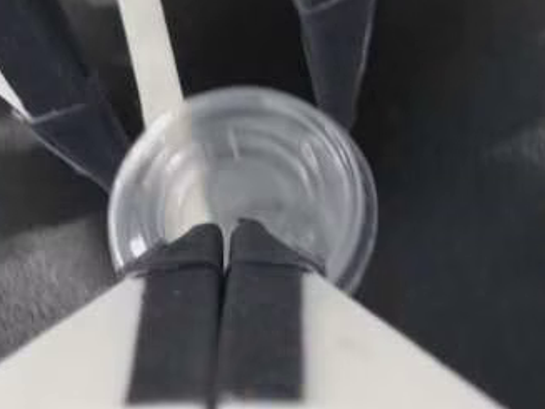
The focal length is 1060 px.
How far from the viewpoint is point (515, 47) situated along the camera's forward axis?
0.727 feet

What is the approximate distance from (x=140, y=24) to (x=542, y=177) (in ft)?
0.306

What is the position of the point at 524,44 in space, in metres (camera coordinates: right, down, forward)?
(0.051, -0.033, 0.222)

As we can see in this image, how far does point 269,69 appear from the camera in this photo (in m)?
0.229

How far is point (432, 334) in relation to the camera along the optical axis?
20.4 centimetres

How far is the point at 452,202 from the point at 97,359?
14.2cm

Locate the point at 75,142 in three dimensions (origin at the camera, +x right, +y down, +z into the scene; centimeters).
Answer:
(-3.4, -1.1, 18.2)

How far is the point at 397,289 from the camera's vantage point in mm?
208

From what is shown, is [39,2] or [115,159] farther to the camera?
[115,159]

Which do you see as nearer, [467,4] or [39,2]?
[39,2]

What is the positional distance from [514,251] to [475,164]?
0.064 ft

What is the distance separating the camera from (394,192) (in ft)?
0.705

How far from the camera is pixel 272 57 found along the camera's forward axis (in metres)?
0.230

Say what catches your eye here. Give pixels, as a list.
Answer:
- lid [244, 169]

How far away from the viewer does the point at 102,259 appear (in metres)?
0.220

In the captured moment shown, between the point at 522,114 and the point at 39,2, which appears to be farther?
the point at 522,114

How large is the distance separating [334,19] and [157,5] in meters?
0.074

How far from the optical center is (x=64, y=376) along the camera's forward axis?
7.6cm
